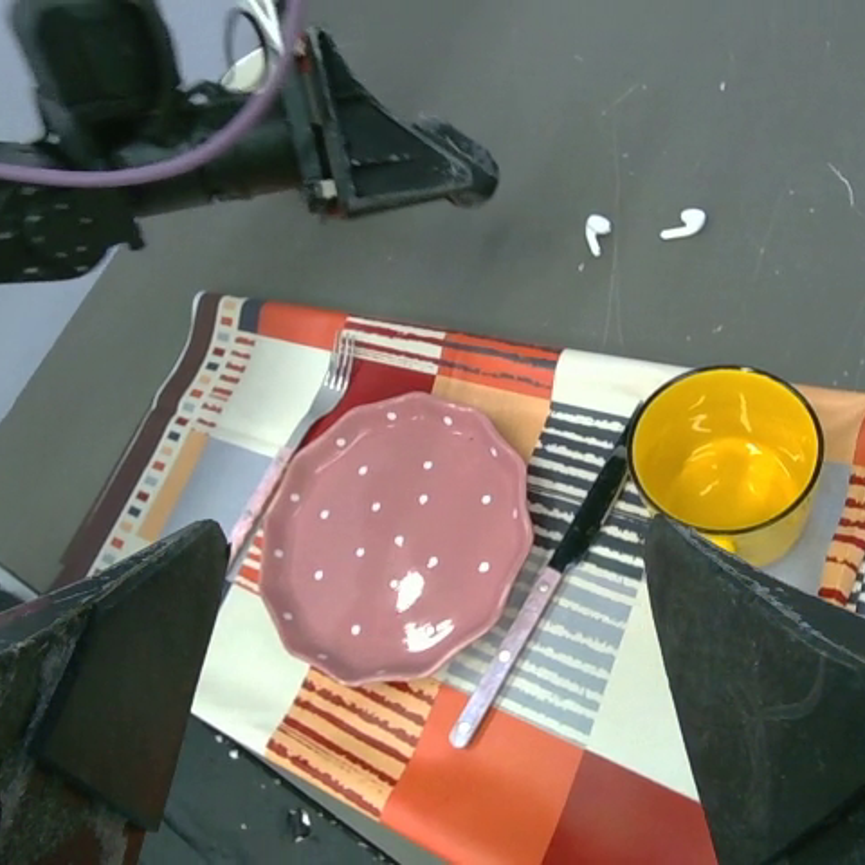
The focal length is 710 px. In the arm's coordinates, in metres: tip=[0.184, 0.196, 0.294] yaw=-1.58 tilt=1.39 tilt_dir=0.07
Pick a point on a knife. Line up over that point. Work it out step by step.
Knife: at (554, 577)
Where the gripper would land: (632, 711)
Error right in the picture ≈ -0.037 m
Error up in the picture ≈ 0.077 m
Picture right, in the arm's axes = (cos(yaw), sin(yaw)) = (cos(-1.58), sin(-1.58)) = (-0.009, -1.000)
Picture up, in the arm's axes = (-sin(yaw), cos(yaw)) = (1.000, -0.009)
Move = error right × picture right + error up × picture up = -0.037 × (-0.009, -1.000) + 0.077 × (1.000, -0.009) = (0.077, 0.036) m
Target = tip + move = (0.184, 0.196) + (0.077, 0.036) = (0.261, 0.232) m
Distance to move = √(0.077² + 0.036²) = 0.085 m
Lined up before moving (within 0.02 m)? 0.085 ≥ 0.02, so no
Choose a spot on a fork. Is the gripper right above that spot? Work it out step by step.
Fork: at (282, 469)
Where the gripper would land: (632, 711)
Error right in the picture ≈ -0.239 m
Error up in the picture ≈ 0.183 m
Picture right, in the arm's axes = (cos(yaw), sin(yaw)) = (cos(-1.58), sin(-1.58)) = (-0.009, -1.000)
Picture up, in the arm's axes = (-sin(yaw), cos(yaw)) = (1.000, -0.009)
Move = error right × picture right + error up × picture up = -0.239 × (-0.009, -1.000) + 0.183 × (1.000, -0.009) = (0.185, 0.237) m
Target = tip + move = (0.184, 0.196) + (0.185, 0.237) = (0.369, 0.433) m
Distance to move = √(0.185² + 0.237²) = 0.301 m
Lined up (within 0.02 m)? 0.301 ≥ 0.02, so no
